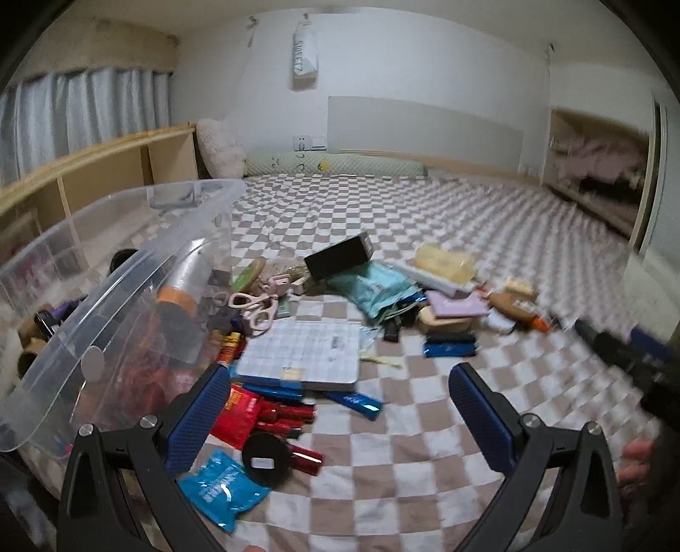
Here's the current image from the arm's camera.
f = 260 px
The spot at pixel (430, 124) sits 110.7 cm from the camera.
From the look of it, the spot at pixel (156, 352) is 17.4 cm from the camera.
The distance from the camera to the spot at pixel (353, 249) is 40.3 cm.
Seen from the camera, the spot at pixel (546, 174) lies at a depth of 118.0 cm.
